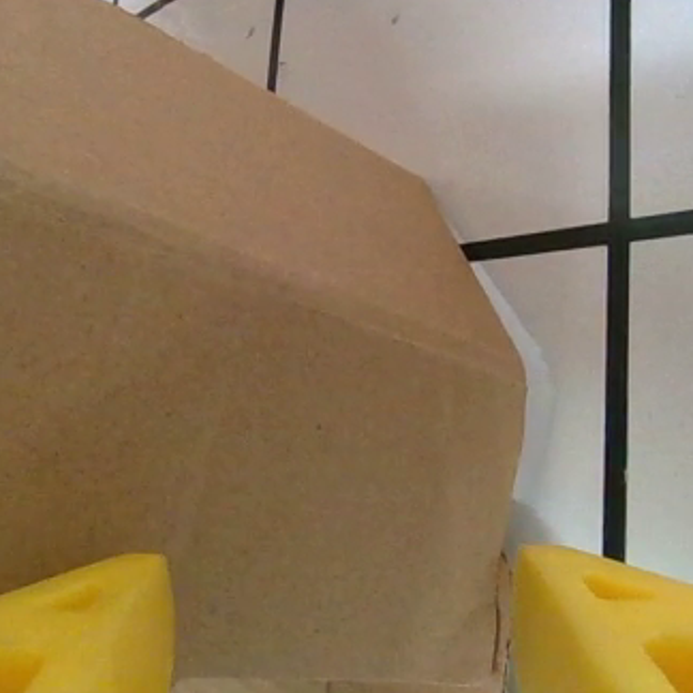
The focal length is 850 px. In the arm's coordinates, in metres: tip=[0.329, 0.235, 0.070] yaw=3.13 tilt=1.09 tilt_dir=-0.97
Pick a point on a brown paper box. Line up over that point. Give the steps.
Brown paper box: at (65, 298)
Going straight down, the gripper lands at: (619, 590)
Error right in the picture ≈ -0.003 m
Error up in the picture ≈ 0.029 m
Picture right, in the arm's axes = (cos(yaw), sin(yaw)) = (cos(3.13), sin(3.13)) = (-1.000, 0.012)
Picture up, in the arm's axes = (-sin(yaw), cos(yaw)) = (-0.012, -1.000)
Move = error right · picture right + error up · picture up = -0.003 · (-1.000, 0.012) + 0.029 · (-0.012, -1.000) = (0.003, -0.029) m
Target = tip + move = (0.329, 0.235) + (0.003, -0.029) = (0.332, 0.206) m
Length of the move = √(0.003² + (-0.029)²) = 0.029 m
Lined up already (within 0.02 m)? 0.029 ≥ 0.02, so no
